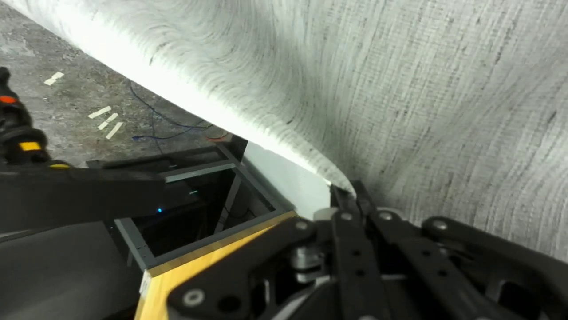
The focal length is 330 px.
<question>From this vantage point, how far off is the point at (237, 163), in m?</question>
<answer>2.143 m</answer>
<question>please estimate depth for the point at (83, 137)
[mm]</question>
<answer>1551 mm</answer>
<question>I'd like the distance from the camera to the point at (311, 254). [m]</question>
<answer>0.121 m</answer>
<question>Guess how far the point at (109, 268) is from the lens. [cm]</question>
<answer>169.0 cm</answer>
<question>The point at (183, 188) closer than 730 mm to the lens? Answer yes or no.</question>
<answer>no</answer>
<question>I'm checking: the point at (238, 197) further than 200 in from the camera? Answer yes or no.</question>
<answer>no</answer>
